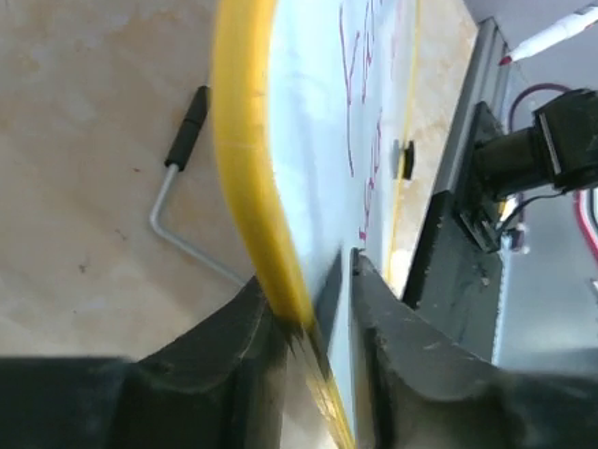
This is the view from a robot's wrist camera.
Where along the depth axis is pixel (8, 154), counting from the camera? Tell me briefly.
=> The estimated depth of pixel (8, 154) from the camera is 8.2 inches.
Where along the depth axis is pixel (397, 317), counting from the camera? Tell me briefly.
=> The estimated depth of pixel (397, 317) from the camera is 3.8 inches.
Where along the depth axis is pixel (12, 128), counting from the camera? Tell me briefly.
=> The estimated depth of pixel (12, 128) from the camera is 8.4 inches.
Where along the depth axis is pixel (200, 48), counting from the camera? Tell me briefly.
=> The estimated depth of pixel (200, 48) from the camera is 11.8 inches.
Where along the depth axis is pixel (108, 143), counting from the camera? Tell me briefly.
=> The estimated depth of pixel (108, 143) from the camera is 9.6 inches.
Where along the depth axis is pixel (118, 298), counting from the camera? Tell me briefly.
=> The estimated depth of pixel (118, 298) from the camera is 9.1 inches.
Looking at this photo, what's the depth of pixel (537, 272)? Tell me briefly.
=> Pixel (537, 272) lies at roughly 25.0 inches from the camera.
